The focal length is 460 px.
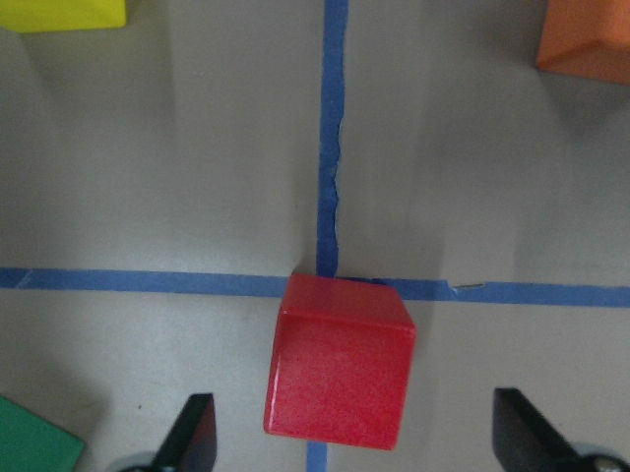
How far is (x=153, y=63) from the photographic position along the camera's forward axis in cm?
19.2

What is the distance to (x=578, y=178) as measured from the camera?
7.68 inches

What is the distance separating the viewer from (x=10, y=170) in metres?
0.201

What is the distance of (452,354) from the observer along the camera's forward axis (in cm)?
21.0

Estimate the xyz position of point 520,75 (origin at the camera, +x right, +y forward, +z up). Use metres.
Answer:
(0.084, 0.189, 0.067)

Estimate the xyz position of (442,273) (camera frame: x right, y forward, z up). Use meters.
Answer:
(0.056, 0.204, -0.017)

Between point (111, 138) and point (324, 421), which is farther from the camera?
point (111, 138)

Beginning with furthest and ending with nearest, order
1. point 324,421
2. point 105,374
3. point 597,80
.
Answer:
point 105,374 → point 597,80 → point 324,421

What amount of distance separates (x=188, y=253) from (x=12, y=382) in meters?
0.109

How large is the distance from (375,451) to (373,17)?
19.6 centimetres

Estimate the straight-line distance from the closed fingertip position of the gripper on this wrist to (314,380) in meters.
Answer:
0.014

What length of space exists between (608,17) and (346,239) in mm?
121

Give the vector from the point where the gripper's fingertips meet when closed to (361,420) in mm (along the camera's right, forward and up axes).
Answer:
(4, 4, -9)

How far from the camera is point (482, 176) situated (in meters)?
0.196

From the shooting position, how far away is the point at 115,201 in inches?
7.96

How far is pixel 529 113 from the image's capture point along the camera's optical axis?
7.53 inches

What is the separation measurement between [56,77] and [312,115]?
0.361 ft

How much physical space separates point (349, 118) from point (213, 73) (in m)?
0.060

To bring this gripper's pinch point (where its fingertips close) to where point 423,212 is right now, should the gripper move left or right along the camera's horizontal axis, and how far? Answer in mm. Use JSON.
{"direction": "right", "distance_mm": 35}

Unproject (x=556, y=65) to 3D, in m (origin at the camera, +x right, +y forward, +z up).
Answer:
(0.093, 0.177, 0.066)

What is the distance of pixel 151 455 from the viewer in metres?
0.223

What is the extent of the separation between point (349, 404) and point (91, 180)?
0.474 feet

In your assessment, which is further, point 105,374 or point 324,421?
point 105,374

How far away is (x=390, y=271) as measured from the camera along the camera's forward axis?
20.4cm

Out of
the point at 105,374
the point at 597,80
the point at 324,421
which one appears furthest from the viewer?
the point at 105,374

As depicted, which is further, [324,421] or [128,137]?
[128,137]

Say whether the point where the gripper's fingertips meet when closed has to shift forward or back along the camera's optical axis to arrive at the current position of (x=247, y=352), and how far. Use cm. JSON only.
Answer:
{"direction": "forward", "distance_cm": 5.3}
